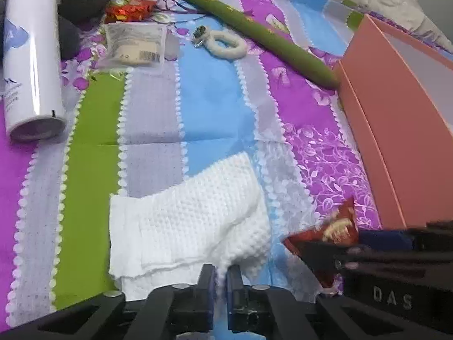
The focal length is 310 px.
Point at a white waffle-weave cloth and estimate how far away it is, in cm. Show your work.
Position in the image: (190, 221)
Opposite edges: (110, 257), (265, 204)
Size in the image = sqrt((265 - 110)**2 + (257 - 204)**2) = 164 px
True size ~ 10.1 cm
Depth = focal length * true size / size in the image = 310 * 10.1 / 164 = 19.1 cm
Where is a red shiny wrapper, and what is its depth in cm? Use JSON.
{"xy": [130, 11], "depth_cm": 35.3}
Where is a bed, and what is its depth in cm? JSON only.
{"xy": [215, 113], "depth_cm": 31.0}
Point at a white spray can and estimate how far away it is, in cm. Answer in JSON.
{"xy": [30, 54], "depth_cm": 21.6}
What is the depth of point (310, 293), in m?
0.23
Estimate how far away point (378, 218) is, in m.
0.27
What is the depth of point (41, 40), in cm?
22.4
